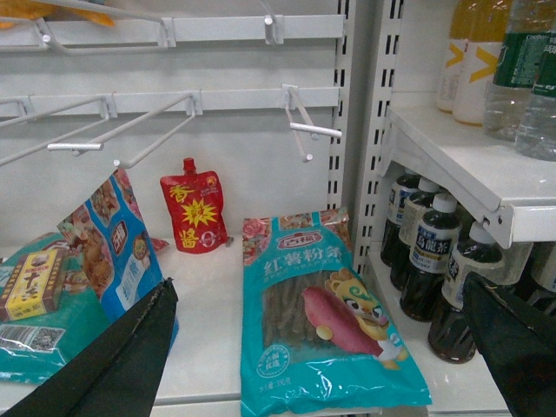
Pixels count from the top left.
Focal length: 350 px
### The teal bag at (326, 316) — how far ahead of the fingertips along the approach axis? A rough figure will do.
24 centimeters

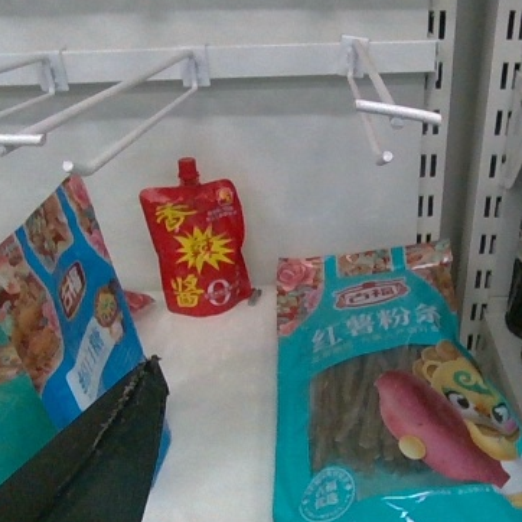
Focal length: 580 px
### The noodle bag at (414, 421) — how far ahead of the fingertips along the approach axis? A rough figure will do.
24 centimeters

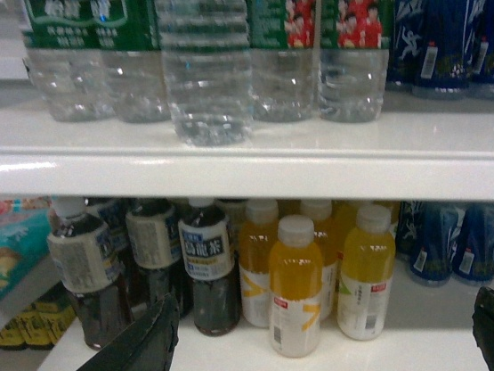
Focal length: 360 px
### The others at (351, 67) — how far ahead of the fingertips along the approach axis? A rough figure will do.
26 centimeters

